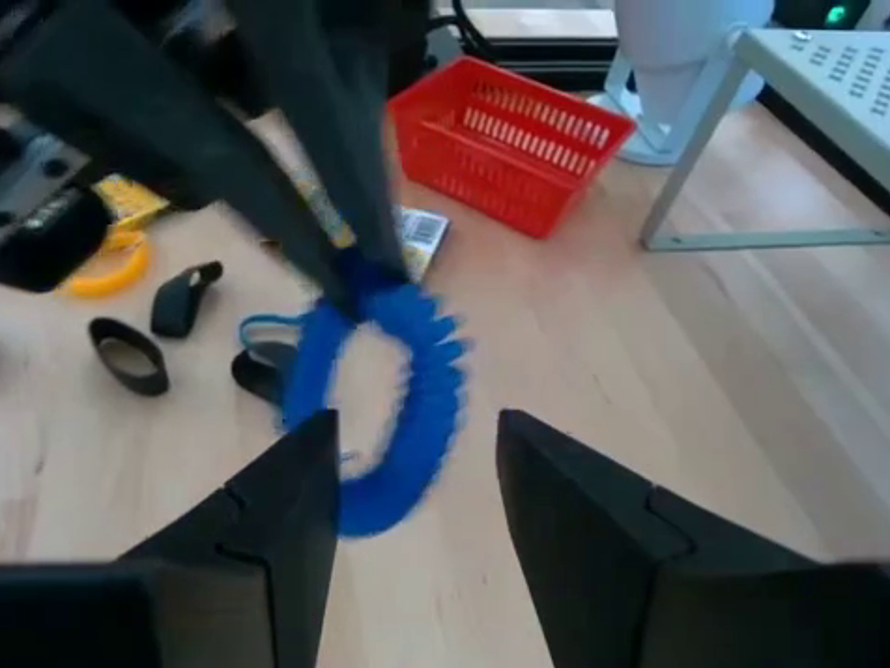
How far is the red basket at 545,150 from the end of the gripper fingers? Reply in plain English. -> The gap from the gripper tips to the red basket at 545,150 is around 0.432 m.
